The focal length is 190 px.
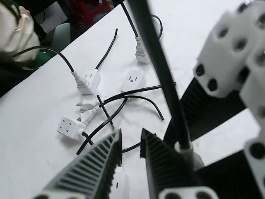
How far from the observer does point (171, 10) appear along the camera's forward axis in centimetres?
37.4

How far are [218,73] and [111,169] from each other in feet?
0.242

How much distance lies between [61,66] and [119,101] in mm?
160

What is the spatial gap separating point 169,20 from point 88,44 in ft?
0.544

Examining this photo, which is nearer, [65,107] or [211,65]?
[211,65]

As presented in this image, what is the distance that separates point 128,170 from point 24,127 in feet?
0.658

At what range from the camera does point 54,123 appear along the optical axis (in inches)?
12.18

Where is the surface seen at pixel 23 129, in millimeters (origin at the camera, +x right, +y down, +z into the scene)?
(-179, 54, 322)

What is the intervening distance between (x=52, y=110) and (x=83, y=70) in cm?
9.0

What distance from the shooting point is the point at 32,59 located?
1.409 feet

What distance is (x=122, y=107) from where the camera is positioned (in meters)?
0.284

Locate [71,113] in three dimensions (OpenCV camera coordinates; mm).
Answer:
(-92, 27, 308)

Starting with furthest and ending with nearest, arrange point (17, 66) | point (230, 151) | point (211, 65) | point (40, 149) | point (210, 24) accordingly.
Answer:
point (17, 66)
point (210, 24)
point (40, 149)
point (230, 151)
point (211, 65)

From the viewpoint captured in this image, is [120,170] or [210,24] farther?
[210,24]

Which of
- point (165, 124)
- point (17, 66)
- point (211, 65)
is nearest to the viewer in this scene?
point (211, 65)

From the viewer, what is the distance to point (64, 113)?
1.029 feet

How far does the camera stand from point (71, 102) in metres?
0.321

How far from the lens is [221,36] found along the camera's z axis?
62 mm

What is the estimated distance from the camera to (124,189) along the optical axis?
0.748ft

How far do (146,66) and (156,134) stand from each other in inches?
4.80

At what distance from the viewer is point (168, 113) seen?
0.265 meters

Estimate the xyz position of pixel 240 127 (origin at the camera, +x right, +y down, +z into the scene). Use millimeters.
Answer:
(136, 37, 230)
